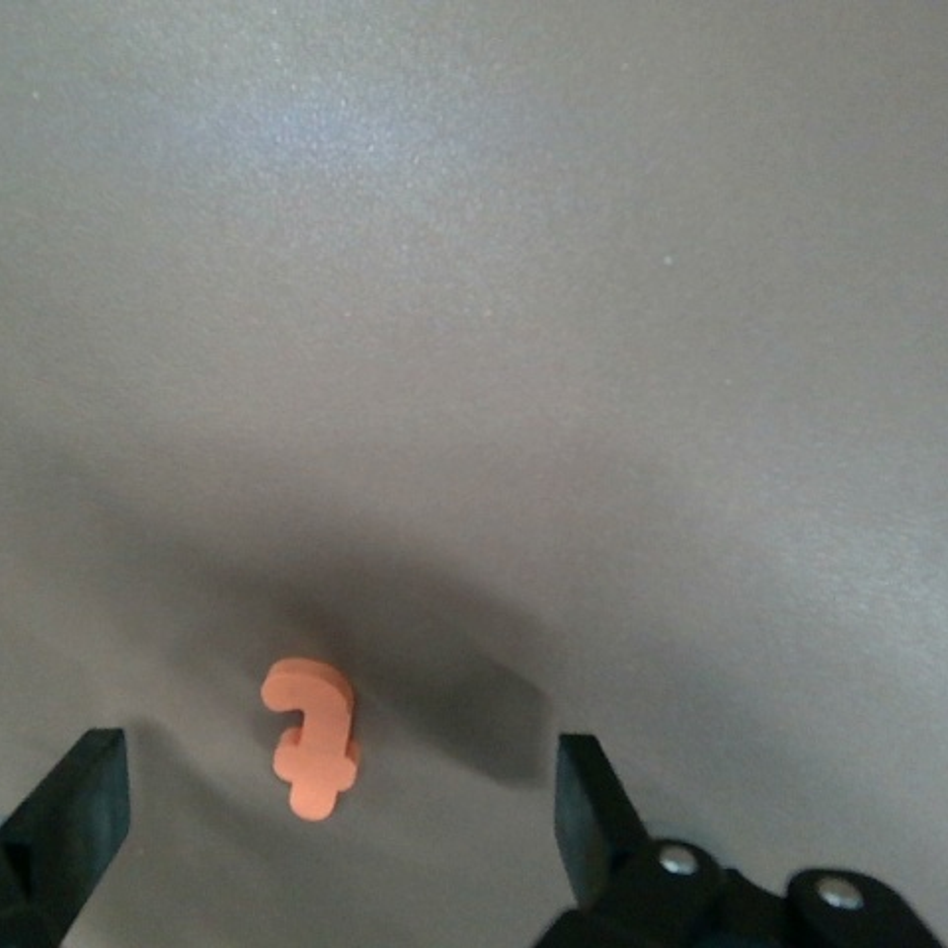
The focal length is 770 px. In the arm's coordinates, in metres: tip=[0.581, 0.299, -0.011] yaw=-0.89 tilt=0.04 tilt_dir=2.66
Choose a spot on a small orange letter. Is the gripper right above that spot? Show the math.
Small orange letter: at (318, 755)
Spot straight below the gripper: (349, 755)
Offset right in the picture ≈ -0.004 m
Offset up in the picture ≈ 0.007 m
Picture right, in the arm's axes = (cos(yaw), sin(yaw)) = (cos(-0.89), sin(-0.89)) = (0.629, -0.777)
Picture up, in the arm's axes = (-sin(yaw), cos(yaw)) = (0.777, 0.629)
Move = offset right · picture right + offset up · picture up = -0.004 · (0.629, -0.777) + 0.007 · (0.777, 0.629) = (0.003, 0.008) m
Target = tip + move = (0.581, 0.299) + (0.003, 0.008) = (0.584, 0.307) m
Distance to move = √(0.003² + 0.008²) = 0.009 m
Lined up (within 0.02 m)? 0.009 < 0.02, so yes
